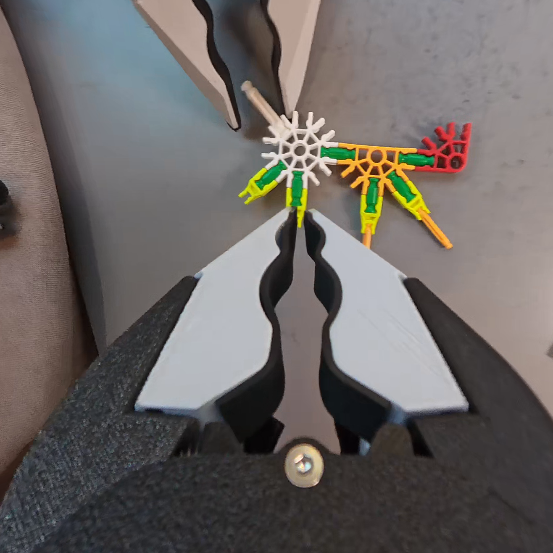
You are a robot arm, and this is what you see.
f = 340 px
[request] Now find how far the spot at pixel (425, 114) is from the spot at pixel (113, 167). Give it in centimeters.
[reply] 17.0 cm.
[request] How much more distant than the spot at pixel (425, 114) is the spot at pixel (113, 167)? Give it in centimeters.
[reply] 3.5 cm.
[request] Tell me the distance from the viewpoint to the spot at pixel (135, 16). Give it in centimeters.
[reply] 17.8 cm.
